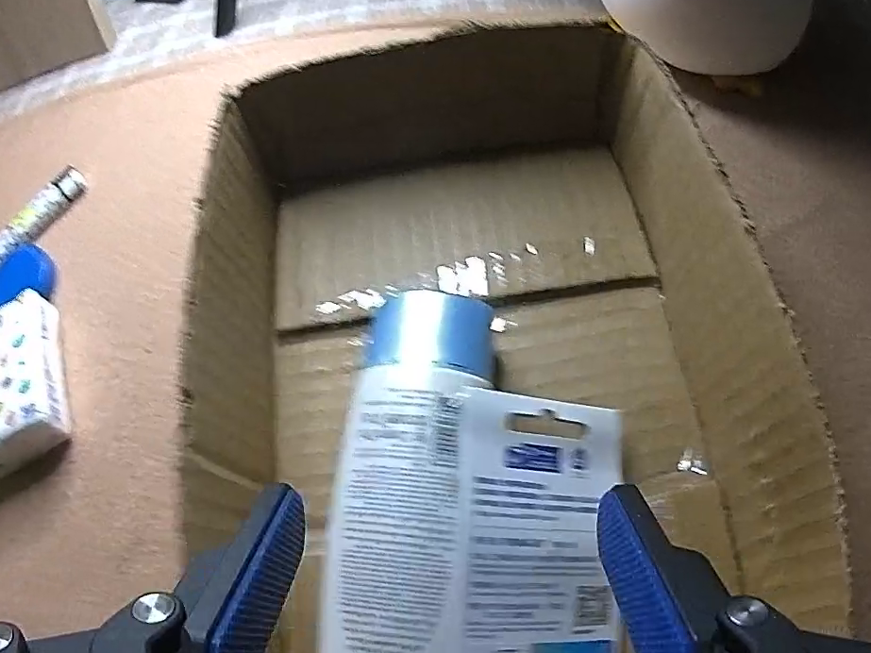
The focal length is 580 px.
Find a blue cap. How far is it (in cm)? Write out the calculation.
Pixel: (422, 326)
Opposite edges: (372, 325), (491, 339)
Size in the image = sqrt((491 - 372)^2 + (339 - 325)^2) = 120 px
True size: about 4.1 cm
Depth = focal length * true size / size in the image = 580 * 4.1 / 120 = 19.8 cm
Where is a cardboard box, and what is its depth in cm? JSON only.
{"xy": [537, 168], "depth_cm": 24.6}
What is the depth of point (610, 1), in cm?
26.0
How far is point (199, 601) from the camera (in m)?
0.08
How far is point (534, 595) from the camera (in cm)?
15.6
